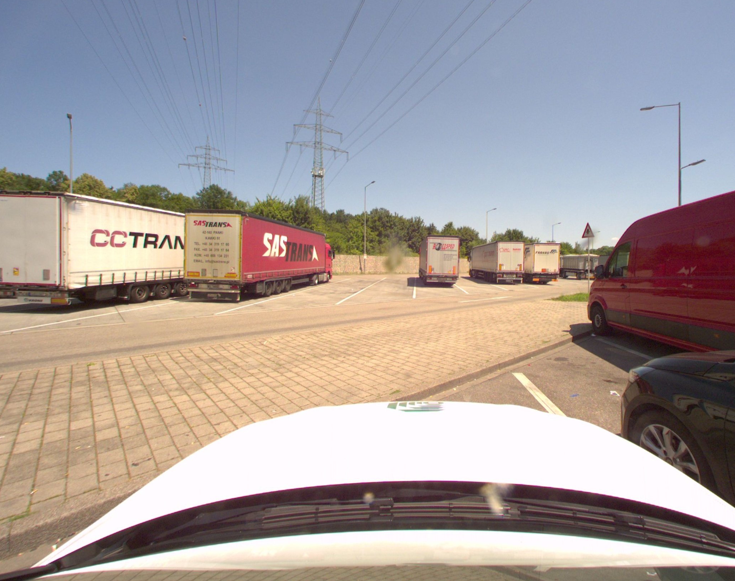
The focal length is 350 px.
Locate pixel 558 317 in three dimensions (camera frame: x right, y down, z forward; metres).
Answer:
(5.55, 0.79, 9.46)

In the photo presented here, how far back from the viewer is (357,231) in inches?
2037

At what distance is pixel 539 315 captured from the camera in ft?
32.5

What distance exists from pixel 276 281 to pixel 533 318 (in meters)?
14.1

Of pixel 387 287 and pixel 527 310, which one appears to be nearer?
pixel 527 310

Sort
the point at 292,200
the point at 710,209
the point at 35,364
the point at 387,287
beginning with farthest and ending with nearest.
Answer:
1. the point at 292,200
2. the point at 387,287
3. the point at 35,364
4. the point at 710,209

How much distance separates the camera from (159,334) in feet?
29.7

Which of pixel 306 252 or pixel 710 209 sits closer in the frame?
pixel 710 209

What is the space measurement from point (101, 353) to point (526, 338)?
26.7 feet

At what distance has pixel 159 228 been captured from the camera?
661 inches

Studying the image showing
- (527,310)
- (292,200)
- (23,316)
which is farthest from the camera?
(292,200)

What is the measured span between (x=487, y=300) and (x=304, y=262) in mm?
12947

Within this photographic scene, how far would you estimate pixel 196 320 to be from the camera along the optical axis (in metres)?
11.5

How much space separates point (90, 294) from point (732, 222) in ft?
58.8

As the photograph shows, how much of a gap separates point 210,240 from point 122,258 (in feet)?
10.2

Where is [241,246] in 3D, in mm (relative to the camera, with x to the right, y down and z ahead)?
(-5301, -1913, 15647)

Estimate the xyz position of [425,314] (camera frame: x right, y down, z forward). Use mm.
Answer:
(1985, 772, 11359)

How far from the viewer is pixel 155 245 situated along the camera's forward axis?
16.5 m

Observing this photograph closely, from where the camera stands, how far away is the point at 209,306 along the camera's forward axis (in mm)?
15195

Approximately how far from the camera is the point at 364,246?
172 feet

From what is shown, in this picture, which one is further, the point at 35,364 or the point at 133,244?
the point at 133,244

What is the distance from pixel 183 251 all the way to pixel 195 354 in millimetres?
11125

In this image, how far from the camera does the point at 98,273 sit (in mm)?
13954
